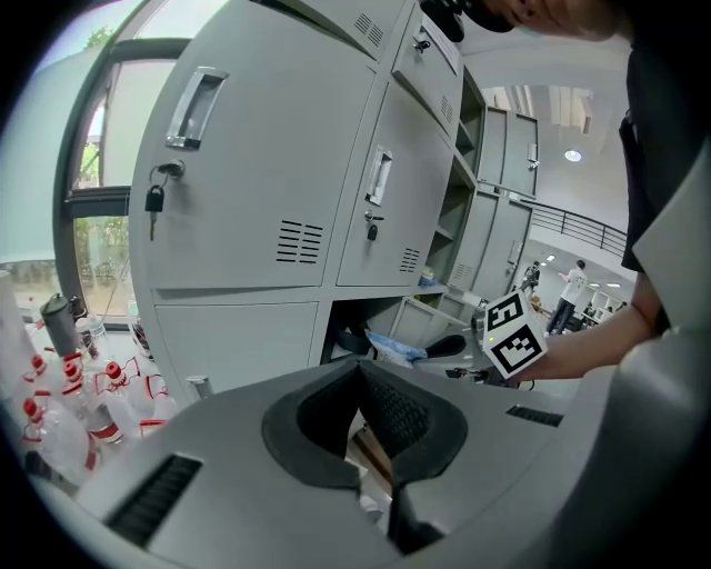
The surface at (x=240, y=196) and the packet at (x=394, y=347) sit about 0.318 metres from each other.
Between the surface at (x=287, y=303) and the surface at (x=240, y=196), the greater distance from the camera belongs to the surface at (x=287, y=303).
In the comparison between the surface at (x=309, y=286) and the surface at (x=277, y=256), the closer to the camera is the surface at (x=277, y=256).
